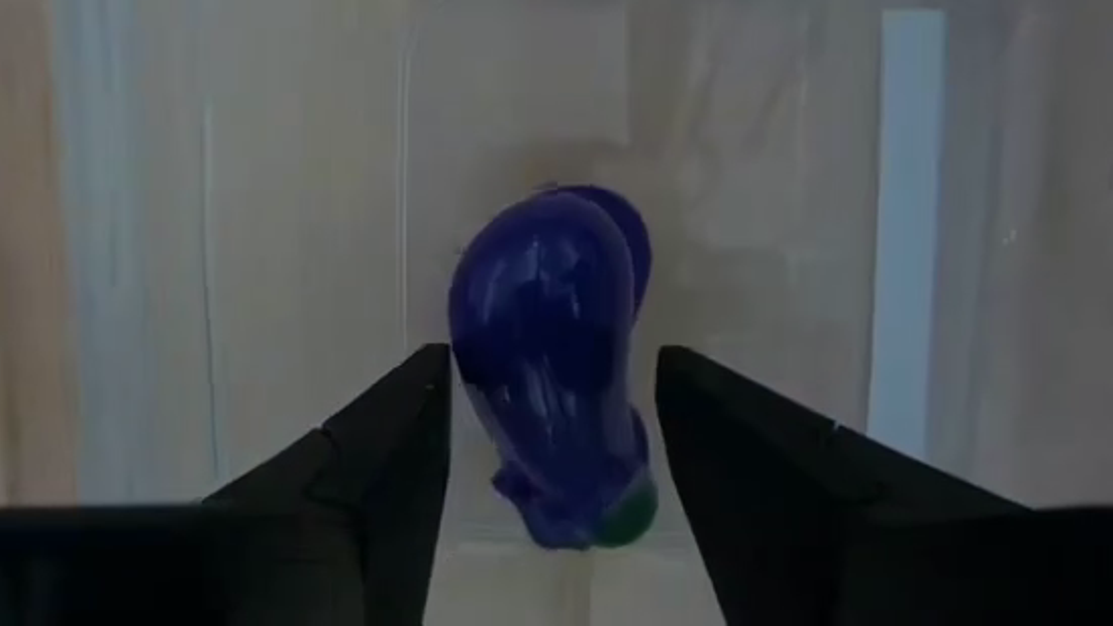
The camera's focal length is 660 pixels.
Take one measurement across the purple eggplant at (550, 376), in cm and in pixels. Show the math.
True size ≈ 6.2 cm
Opposite edges: (546, 191), (555, 548)
Size in the image = √((555 − 546)² + (548 − 191)²) = 357 px
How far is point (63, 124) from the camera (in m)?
0.139
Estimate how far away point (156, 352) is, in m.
0.144
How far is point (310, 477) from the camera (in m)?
0.064
